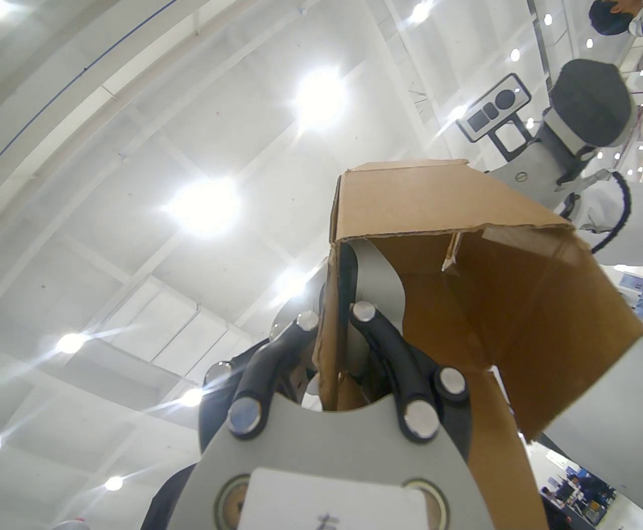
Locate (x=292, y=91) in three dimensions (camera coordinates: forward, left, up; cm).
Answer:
(352.0, 57.9, 243.0)

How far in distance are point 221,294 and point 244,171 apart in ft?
8.42

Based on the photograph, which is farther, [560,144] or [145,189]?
[145,189]

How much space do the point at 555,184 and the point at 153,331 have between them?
656.1cm

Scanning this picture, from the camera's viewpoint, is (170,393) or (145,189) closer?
(145,189)

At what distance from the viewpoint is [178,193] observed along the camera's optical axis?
382.4cm

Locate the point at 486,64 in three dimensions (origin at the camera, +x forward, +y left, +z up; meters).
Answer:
(3.700, -2.462, 3.018)

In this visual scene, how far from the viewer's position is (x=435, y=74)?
11.921 ft

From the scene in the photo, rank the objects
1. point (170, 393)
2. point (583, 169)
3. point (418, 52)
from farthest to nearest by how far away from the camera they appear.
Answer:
point (170, 393) > point (418, 52) > point (583, 169)

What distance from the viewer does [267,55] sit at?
3.31 m

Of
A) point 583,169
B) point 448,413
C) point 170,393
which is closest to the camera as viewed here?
point 448,413

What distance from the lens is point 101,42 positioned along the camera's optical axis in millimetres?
2523

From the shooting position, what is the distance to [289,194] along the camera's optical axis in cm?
410.5

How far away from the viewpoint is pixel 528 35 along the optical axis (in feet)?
12.05

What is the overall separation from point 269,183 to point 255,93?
132.2 centimetres

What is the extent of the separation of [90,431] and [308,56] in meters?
7.53

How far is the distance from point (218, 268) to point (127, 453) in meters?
4.54

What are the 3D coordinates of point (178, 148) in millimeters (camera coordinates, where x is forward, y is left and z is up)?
(3558, 2355, 1614)

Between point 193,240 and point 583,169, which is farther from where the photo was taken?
point 193,240

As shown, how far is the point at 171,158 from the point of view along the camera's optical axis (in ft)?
11.66

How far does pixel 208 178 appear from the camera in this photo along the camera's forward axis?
388.2cm

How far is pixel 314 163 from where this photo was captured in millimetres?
3945

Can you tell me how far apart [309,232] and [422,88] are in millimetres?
2879
